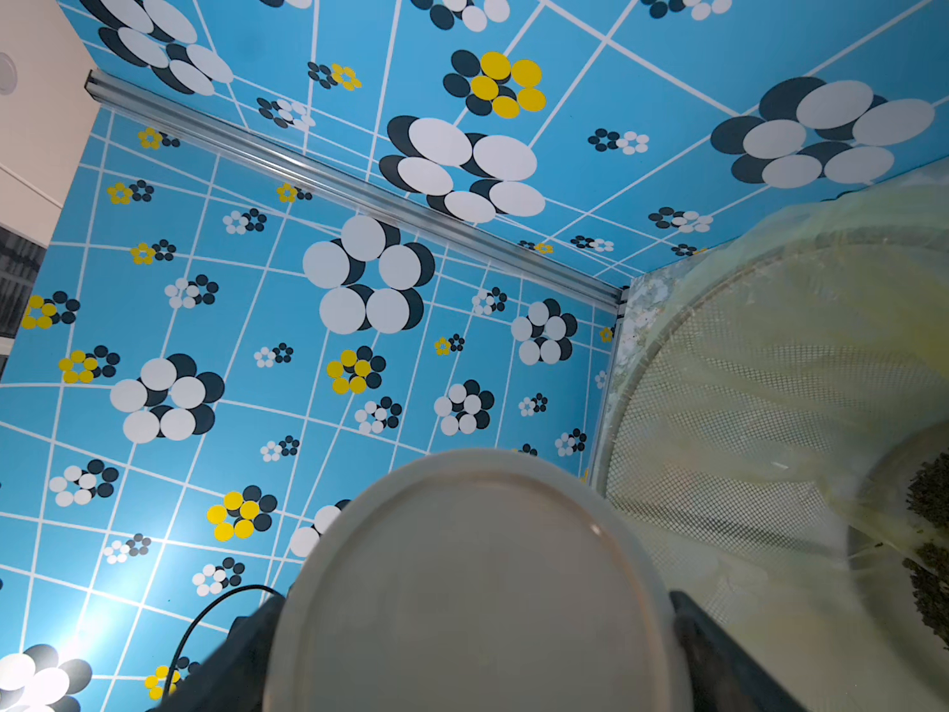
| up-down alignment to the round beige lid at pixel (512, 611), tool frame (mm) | 10 up |
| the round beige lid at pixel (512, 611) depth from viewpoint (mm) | 86 |
